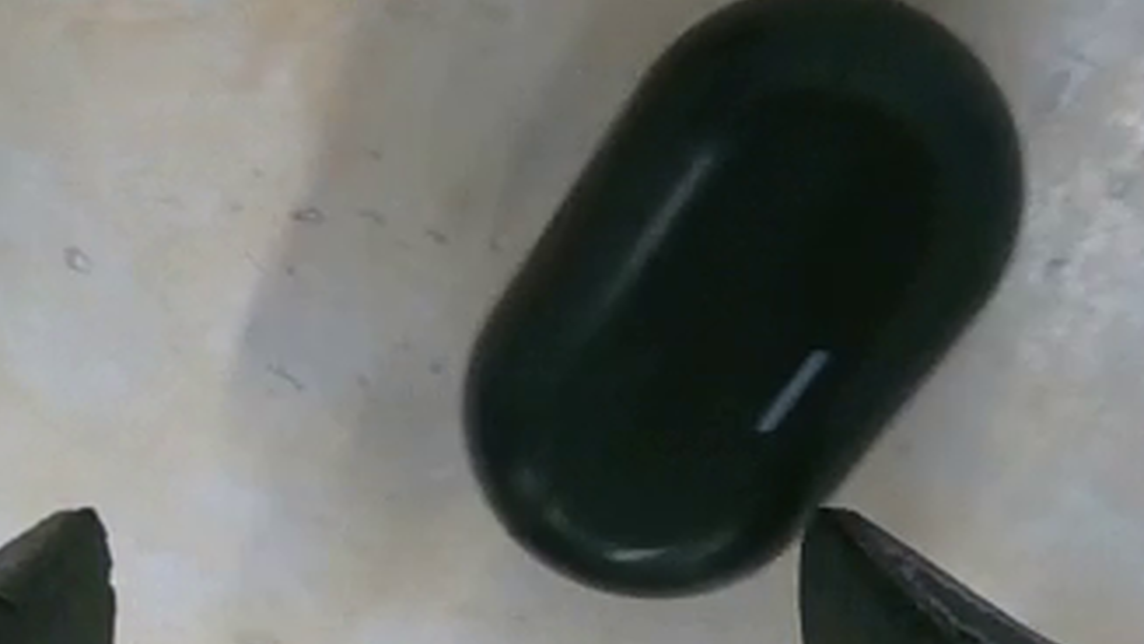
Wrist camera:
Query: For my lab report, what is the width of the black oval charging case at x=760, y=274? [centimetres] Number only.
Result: 3.8
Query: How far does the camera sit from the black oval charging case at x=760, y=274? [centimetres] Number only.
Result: 14.2
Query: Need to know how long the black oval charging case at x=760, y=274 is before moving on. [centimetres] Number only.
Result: 6.4
